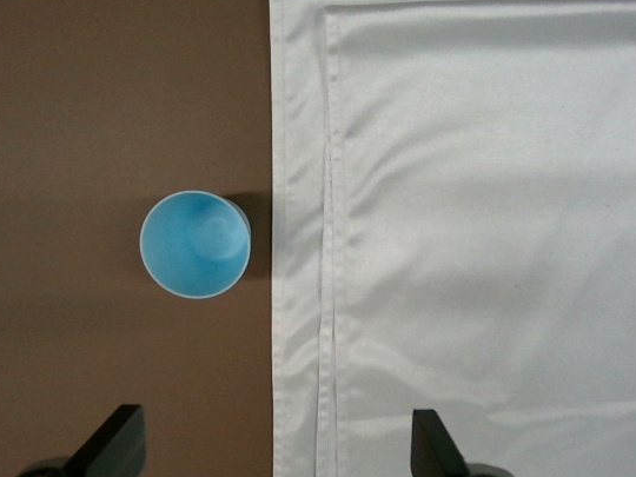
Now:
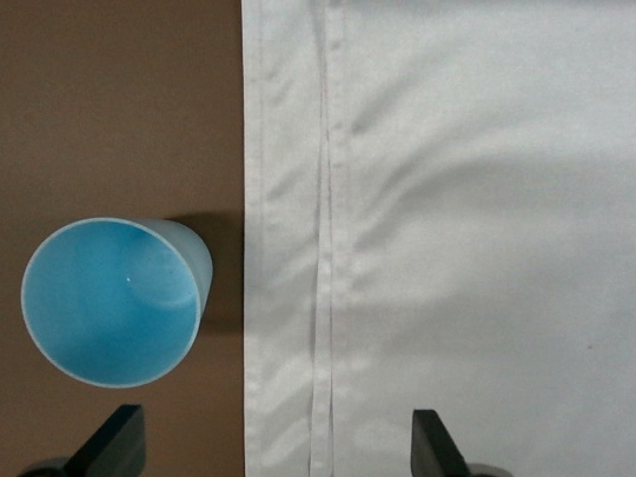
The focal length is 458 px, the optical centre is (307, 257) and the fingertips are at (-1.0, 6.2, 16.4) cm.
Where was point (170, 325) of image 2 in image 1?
[222, 269]
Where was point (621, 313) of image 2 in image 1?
[538, 262]
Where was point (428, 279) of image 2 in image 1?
[400, 238]
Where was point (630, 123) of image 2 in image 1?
[538, 127]
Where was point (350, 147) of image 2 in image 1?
[344, 147]
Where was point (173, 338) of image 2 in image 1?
[222, 277]
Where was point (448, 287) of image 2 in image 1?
[415, 244]
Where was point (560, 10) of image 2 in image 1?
[485, 52]
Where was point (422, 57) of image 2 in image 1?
[392, 85]
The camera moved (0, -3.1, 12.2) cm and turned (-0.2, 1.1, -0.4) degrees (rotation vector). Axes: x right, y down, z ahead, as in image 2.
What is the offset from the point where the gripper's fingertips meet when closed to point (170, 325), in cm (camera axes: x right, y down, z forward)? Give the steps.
Match in image 1: (222, 269)
Lens distortion: small
Without the rotation = (222, 269) rotated by (0.2, -1.1, 0.4) degrees = (213, 267)
Disparity in y = 267 - 325 = -58 px
Pixels from centre = 267 - 257 = 10 px
Depth = (focal length * move down - pixels from centre * move ahead) / disparity = (458 * (-3.1) - 10 * 12.2) / (-58) = (-1419.8 - 122) / (-58) = -1541.8 / (-58) = 26.6 cm
Right of the camera = (x - centre x) * depth / focal length = (170 - 307) * 26.6 / 458 = -8.0 cm
Down from the camera = (y - centre y) * depth / focal length = (325 - 257) * 26.6 / 458 = 3.9 cm
From the fingertips = (right, down, depth) - fingertips = (-8.0, 3.9, 26.6) - (-1.0, 6.2, 16.4) = (-7.0, -2.3, 10.2) cm
Between the fingers? no
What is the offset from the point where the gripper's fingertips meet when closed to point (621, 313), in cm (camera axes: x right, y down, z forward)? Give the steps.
Match in image 1: (538, 262)
Lens distortion: small
Without the rotation = (538, 262) rotated by (0.2, -1.1, 0.4) degrees = (527, 262)
Disparity in x = 527 - 621 = -94 px
Pixels from centre = 527 - 307 = 220 px
Depth = (focal length * move right - pixels from centre * move ahead) / disparity = (458 * 0 - 220 * 12.2) / (-94) = (0 - 2684) / (-94) = -2684 / (-94) = 28.6 cm
Right of the camera ≈ 19.9 cm
Down from the camera ≈ 3.6 cm
From the fingertips = (right, down, depth) - fingertips = (19.9, 3.6, 28.6) - (-1.0, 6.2, 16.4) = (20.9, -2.6, 12.2) cm
Between the fingers? no
